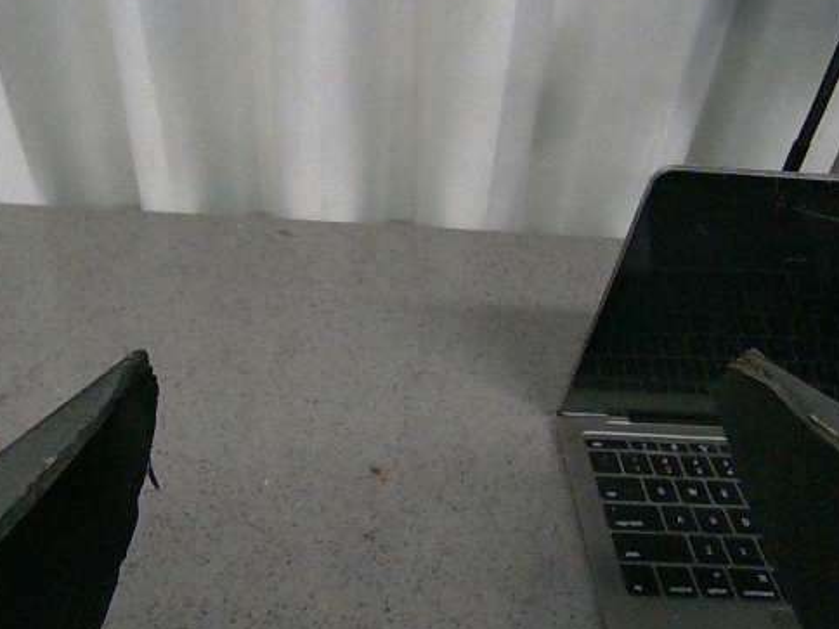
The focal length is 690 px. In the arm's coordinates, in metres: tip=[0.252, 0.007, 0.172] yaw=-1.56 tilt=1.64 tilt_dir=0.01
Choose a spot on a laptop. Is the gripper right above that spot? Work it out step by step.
Laptop: pixel (805, 269)
Going straight down, the gripper lands: below the picture
Error right in the picture ≈ 0.213 m
Error up in the picture ≈ 0.220 m
Picture right, in the arm's axes = (cos(yaw), sin(yaw)) = (cos(-1.56), sin(-1.56)) = (0.011, -1.000)
Picture up, in the arm's axes = (-sin(yaw), cos(yaw)) = (1.000, 0.011)
Move = error right · picture right + error up · picture up = 0.213 · (0.011, -1.000) + 0.220 · (1.000, 0.011) = (0.222, -0.211) m
New position = tip + move = (0.252, 0.007) + (0.222, -0.211) = (0.474, -0.204) m
Distance to move = √(0.222² + (-0.211)²) = 0.306 m
Lined up (within 0.02 m)? 0.306 ≥ 0.02, so no
